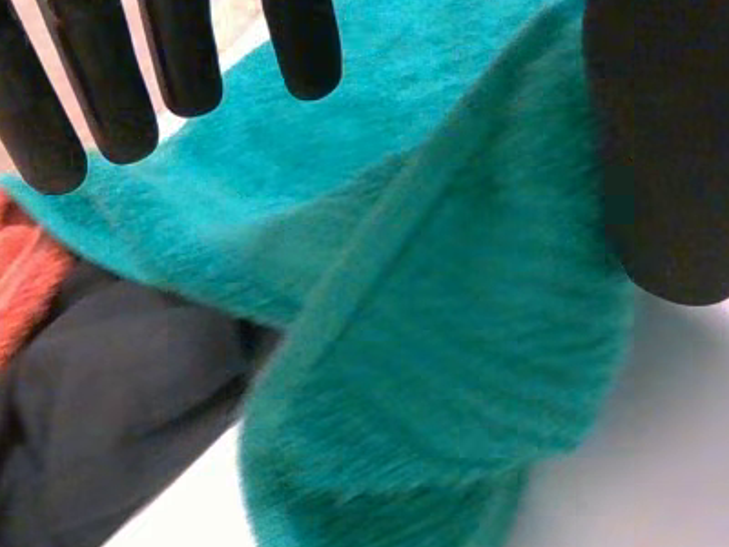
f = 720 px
How far from the camera would you say the point located at (x=66, y=491) is? Answer: about 209 millimetres
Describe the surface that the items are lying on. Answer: The items are on a plain, smooth white surface.
What is the distance between the camera and the spot at pixel (x=241, y=51)? Answer: about 591 millimetres
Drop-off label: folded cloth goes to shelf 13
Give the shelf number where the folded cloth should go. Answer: Shelf 13
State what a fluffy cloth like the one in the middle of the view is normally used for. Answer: Drying or wiping things
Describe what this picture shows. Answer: A close-up view past black gripper fingers shows a fuzzy teal cloth, with dark grey and orange-red fabric to the left, over a white surface.
